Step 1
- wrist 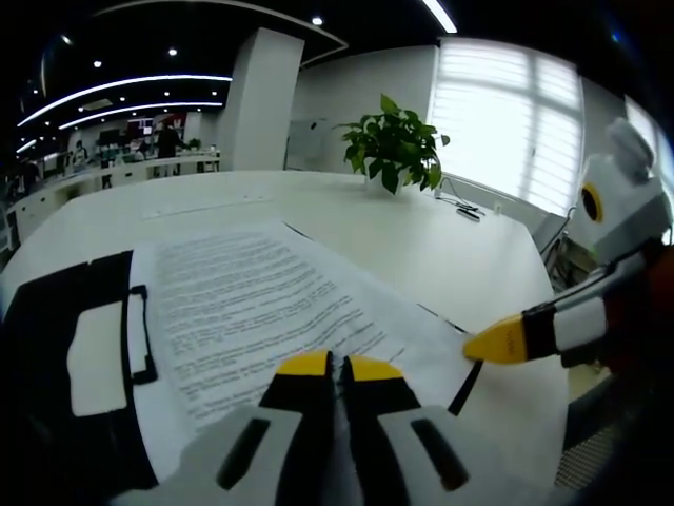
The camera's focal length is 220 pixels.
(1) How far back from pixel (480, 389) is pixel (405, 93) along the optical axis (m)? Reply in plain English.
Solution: Relative to the camera, pixel (405, 93) is deeper than pixel (480, 389) by 1.97 m.
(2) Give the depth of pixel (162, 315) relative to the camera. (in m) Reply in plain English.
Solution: In camera coordinates, pixel (162, 315) has a depth of 0.11 m.
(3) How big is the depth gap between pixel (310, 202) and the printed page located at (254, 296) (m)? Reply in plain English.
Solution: The depth gap between the printed page located at (254, 296) and the farther pixel (310, 202) is 0.33 m.
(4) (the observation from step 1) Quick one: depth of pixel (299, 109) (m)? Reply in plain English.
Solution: The depth at pixel (299, 109) is 3.37 m.
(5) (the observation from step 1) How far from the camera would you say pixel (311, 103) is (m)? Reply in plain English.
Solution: The distance from the camera to pixel (311, 103) is 3.15 m.
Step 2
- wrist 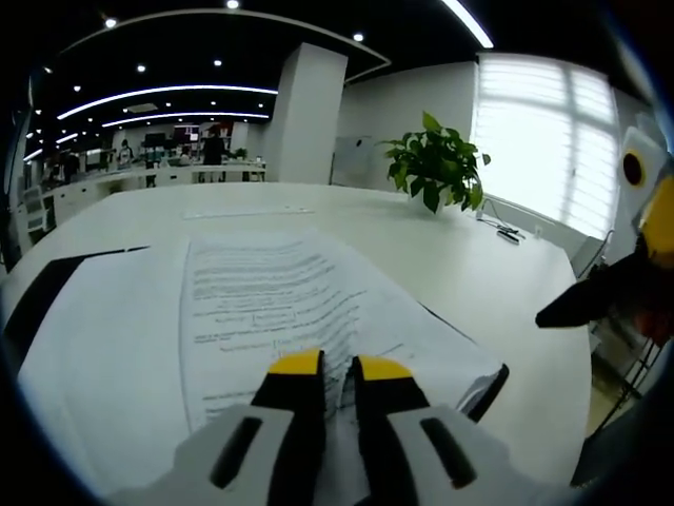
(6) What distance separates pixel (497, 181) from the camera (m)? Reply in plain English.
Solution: The depth at pixel (497, 181) is 1.75 m.
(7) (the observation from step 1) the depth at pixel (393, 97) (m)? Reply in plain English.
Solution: The distance between the lens and pixel (393, 97) is 2.21 m.
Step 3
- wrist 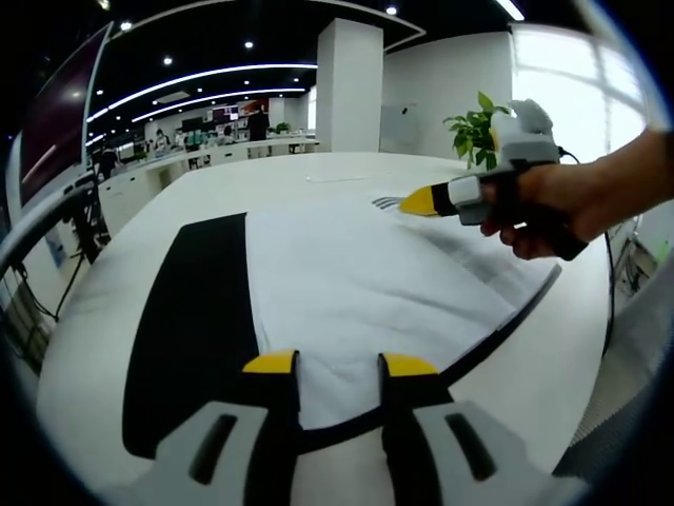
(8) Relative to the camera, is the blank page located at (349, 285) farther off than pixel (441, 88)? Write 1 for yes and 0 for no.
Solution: 0
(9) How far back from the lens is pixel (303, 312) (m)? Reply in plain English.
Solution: Judging by eye, pixel (303, 312) is 0.15 m from the camera.
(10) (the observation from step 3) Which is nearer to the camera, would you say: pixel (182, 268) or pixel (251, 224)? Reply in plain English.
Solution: For pixel (182, 268) versus pixel (251, 224), closer to the camera is pixel (182, 268).
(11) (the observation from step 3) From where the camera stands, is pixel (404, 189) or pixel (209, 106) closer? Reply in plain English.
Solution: For pixel (404, 189) versus pixel (209, 106), closer to the camera is pixel (404, 189).
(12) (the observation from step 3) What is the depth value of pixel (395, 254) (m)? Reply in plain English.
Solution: Pixel (395, 254) lies at roughly 0.21 m from the camera.
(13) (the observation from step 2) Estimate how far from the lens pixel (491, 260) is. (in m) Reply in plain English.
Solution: The camera sees pixel (491, 260) at a depth of 0.37 m.
